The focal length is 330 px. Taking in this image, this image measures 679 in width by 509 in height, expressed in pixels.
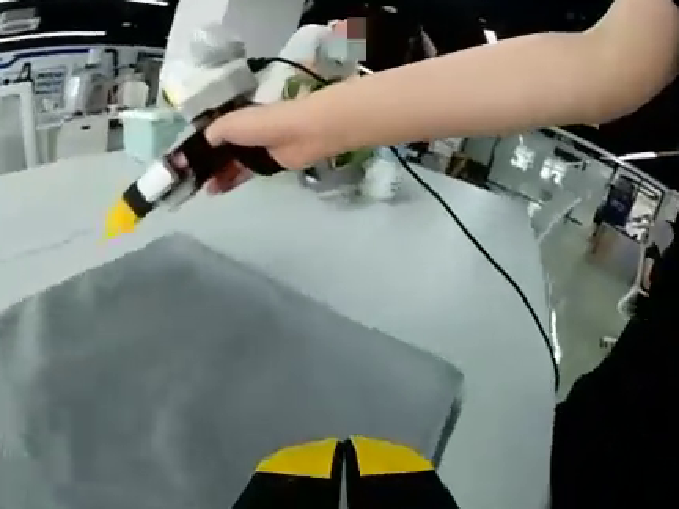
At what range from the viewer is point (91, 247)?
1.076 ft

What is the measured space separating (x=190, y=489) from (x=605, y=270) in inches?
208.55

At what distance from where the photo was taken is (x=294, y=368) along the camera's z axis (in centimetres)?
23.4

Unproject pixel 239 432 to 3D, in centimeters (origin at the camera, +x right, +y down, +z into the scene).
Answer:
(-6.1, 10.4, 17.1)

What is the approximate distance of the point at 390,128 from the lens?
0.736ft

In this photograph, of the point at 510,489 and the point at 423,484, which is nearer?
the point at 423,484

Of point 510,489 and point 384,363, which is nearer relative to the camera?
point 510,489

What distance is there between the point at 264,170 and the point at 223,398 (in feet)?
0.636

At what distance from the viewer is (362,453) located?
3.51 inches

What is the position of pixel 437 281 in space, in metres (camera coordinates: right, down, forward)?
(0.131, 0.036, 0.433)

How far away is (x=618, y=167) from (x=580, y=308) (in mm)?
4368

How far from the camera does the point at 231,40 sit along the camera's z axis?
0.707ft

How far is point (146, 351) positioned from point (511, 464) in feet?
0.916

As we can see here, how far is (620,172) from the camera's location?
4.548 m

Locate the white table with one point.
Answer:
(11, 220)

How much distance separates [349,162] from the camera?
2.385ft

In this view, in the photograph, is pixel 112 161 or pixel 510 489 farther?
pixel 112 161

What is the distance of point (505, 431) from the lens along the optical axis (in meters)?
0.210
